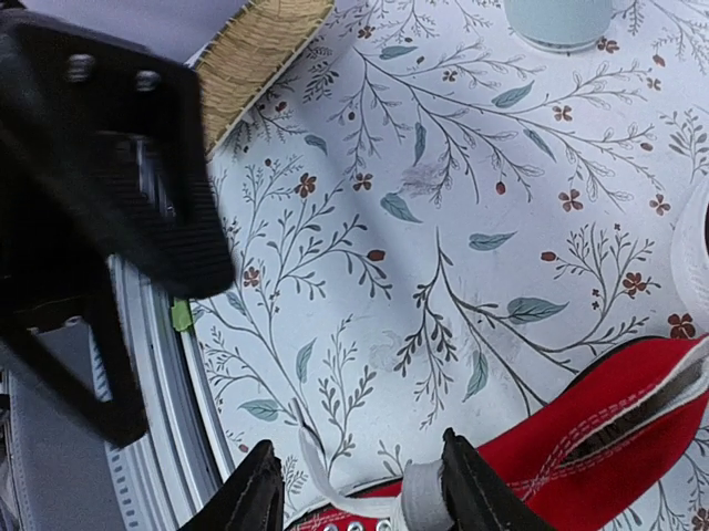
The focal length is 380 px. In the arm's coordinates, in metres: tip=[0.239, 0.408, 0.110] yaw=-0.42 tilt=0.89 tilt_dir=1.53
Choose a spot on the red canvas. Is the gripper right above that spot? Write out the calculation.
Red canvas: at (604, 437)
Spot straight below the gripper: (442, 425)
Error right in the image ≈ 0.074 m
Error up in the image ≈ -0.010 m
Image right, in the arm's axes = (cos(yaw), sin(yaw)) = (cos(-0.42), sin(-0.42)) = (0.913, -0.408)
Image up, in the arm's axes = (-sin(yaw), cos(yaw)) = (0.408, 0.913)
Move = error right * image right + error up * image up = 0.074 * (0.913, -0.408) + (-0.010) * (0.408, 0.913) = (0.063, -0.039) m
New position = tip + move = (0.239, 0.408) + (0.063, -0.039) = (0.302, 0.369) m
Distance to move = sqrt(0.063^2 + (-0.039)^2) = 0.074 m
Lined up (within 0.02 m)? 0.074 >= 0.02, so no
